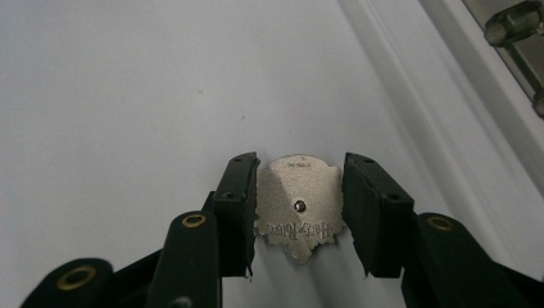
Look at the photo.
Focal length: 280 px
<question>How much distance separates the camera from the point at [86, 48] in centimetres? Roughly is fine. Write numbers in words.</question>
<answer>thirteen centimetres</answer>
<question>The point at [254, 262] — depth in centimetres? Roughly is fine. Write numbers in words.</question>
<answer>ten centimetres</answer>
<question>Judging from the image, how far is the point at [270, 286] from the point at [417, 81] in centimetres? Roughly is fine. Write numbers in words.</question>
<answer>eleven centimetres</answer>
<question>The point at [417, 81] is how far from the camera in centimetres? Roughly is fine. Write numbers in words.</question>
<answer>twelve centimetres</answer>
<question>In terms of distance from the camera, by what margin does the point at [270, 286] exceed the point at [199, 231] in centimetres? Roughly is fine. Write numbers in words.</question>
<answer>four centimetres</answer>
